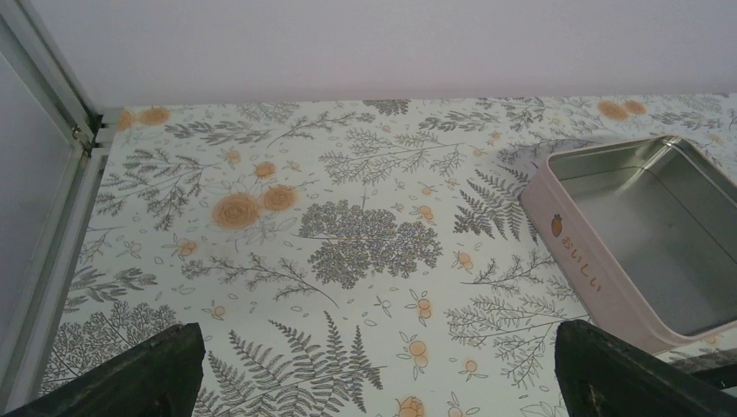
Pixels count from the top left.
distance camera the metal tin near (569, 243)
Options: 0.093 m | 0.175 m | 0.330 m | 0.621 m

0.330 m

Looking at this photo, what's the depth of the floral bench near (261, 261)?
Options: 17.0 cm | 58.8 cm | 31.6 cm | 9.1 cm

31.6 cm

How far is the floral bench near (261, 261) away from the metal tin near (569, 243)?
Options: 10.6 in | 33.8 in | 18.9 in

10.6 in

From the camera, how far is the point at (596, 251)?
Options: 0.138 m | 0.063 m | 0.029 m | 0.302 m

0.302 m

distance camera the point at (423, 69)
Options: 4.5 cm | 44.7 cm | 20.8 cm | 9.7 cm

44.7 cm

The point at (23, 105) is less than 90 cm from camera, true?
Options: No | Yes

Yes

